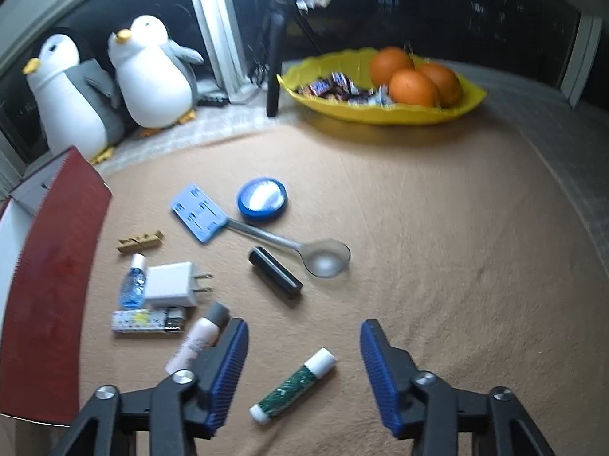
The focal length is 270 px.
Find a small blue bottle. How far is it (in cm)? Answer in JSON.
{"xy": [132, 283], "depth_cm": 22.9}
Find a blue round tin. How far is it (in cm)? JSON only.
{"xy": [263, 200], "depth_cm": 25.7}
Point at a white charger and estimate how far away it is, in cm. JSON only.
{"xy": [171, 286], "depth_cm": 20.9}
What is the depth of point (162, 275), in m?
0.216
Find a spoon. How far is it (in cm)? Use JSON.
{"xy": [302, 248], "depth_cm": 23.7}
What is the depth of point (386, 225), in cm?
24.5
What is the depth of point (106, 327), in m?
0.218
